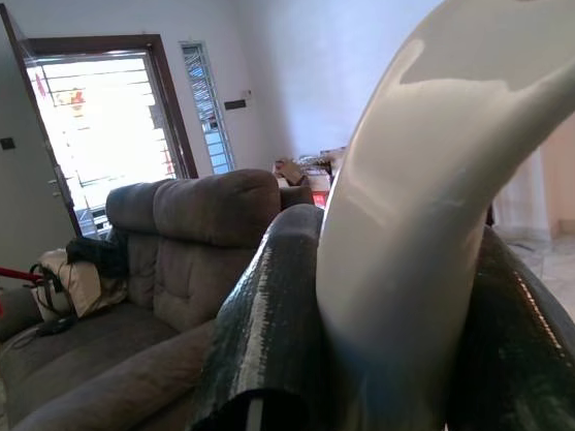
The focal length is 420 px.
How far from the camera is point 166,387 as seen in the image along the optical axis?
96.6cm

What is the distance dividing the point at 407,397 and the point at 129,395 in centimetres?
101.7

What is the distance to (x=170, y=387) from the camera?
0.970 metres

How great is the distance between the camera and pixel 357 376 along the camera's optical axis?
0.198ft

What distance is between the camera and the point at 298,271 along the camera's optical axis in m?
0.063

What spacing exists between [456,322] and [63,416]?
3.490 ft

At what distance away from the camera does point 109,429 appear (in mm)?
894

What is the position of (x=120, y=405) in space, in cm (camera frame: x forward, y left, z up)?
(91.8, 35.8, -40.7)

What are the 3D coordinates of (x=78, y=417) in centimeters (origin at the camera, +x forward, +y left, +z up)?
(89.7, 43.5, -42.0)

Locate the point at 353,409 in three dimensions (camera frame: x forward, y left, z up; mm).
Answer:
(63, -10, -29)

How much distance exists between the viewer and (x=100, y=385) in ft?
3.224

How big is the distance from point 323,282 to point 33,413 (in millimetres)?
1149

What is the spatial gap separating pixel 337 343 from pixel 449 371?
0.67 inches

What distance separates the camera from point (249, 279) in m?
0.065

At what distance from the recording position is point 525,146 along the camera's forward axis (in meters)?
0.060

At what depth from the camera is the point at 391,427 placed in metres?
0.063
